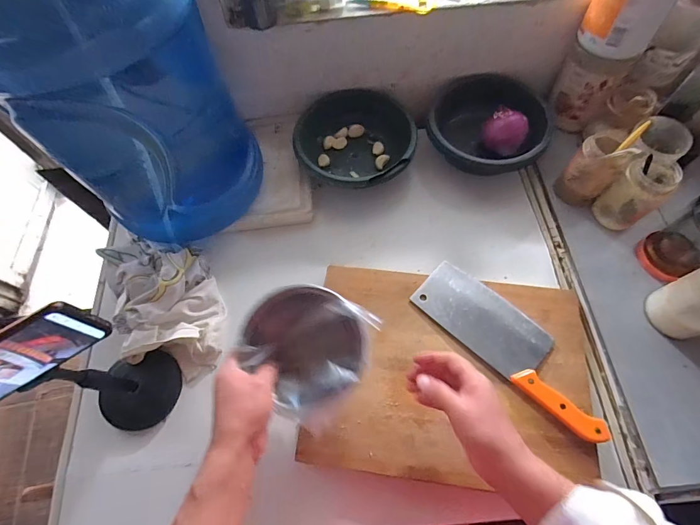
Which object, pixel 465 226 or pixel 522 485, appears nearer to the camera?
pixel 522 485

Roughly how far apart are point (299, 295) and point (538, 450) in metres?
0.367

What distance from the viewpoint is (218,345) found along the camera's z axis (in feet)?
1.794

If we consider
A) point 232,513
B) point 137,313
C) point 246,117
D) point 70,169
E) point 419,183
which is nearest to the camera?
point 232,513

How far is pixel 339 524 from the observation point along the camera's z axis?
49.7 centimetres

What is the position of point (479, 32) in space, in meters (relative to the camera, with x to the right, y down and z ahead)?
(0.220, -0.389, 0.621)

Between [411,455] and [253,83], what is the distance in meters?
0.611

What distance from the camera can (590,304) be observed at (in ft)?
1.807

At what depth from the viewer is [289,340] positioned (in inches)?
17.10

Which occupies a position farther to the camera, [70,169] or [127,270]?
[127,270]

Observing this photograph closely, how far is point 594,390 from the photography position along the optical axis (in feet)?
1.681

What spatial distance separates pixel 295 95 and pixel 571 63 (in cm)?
47.5

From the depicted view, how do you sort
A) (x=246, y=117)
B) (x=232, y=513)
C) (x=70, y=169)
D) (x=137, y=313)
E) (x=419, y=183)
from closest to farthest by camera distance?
(x=232, y=513) < (x=70, y=169) < (x=137, y=313) < (x=246, y=117) < (x=419, y=183)

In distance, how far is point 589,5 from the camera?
553 mm

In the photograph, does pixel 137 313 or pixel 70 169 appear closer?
pixel 70 169

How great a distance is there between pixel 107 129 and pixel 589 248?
70.7 centimetres

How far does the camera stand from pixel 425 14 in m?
0.566

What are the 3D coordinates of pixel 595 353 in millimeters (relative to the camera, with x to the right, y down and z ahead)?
(353, 131, 527)

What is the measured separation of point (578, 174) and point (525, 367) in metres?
0.316

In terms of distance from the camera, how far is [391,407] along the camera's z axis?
496 mm

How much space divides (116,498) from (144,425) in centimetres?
9.1

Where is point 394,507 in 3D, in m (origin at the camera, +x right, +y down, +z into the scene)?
(0.063, 0.342, 0.511)

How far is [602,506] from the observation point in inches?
12.32
